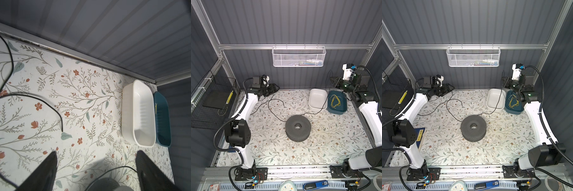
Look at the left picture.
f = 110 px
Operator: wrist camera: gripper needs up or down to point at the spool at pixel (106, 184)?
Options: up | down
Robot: down
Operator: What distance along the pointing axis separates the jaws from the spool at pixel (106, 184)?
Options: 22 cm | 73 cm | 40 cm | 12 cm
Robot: 12 cm
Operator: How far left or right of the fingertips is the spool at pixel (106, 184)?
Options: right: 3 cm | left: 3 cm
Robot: right: 3 cm
